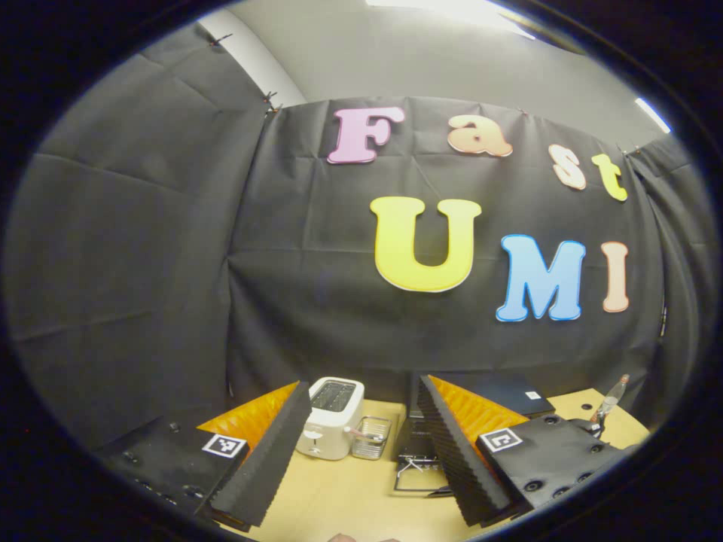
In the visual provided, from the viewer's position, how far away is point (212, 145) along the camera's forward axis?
61.7cm

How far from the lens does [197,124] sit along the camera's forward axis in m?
0.52

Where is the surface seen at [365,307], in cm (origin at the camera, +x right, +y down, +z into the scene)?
(1.3, 13.1, 75.5)

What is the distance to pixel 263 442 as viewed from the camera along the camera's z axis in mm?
70

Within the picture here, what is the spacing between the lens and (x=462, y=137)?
728 millimetres

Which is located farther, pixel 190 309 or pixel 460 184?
pixel 460 184

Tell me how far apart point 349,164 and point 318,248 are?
14.73 inches

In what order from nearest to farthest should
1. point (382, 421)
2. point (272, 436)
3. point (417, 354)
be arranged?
point (272, 436) → point (382, 421) → point (417, 354)

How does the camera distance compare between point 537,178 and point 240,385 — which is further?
point 240,385

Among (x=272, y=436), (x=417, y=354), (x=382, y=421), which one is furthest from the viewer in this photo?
(x=417, y=354)

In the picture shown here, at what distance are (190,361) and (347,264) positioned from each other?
0.63m

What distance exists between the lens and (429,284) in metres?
0.72

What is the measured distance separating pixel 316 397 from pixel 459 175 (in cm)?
88.2

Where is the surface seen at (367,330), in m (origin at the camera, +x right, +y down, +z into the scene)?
(0.021, 0.215, 0.751)

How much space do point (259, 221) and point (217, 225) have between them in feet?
0.54

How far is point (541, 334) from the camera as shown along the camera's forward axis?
0.64m

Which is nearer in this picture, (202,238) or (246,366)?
(202,238)

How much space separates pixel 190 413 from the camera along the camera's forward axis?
0.50 metres

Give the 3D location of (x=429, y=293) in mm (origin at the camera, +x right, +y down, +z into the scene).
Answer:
(211, 77, 720)

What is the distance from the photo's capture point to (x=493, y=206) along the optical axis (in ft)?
2.28

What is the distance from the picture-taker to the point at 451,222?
0.72 metres

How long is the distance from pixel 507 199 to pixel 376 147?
51.8 cm

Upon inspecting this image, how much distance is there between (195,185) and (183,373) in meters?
0.67
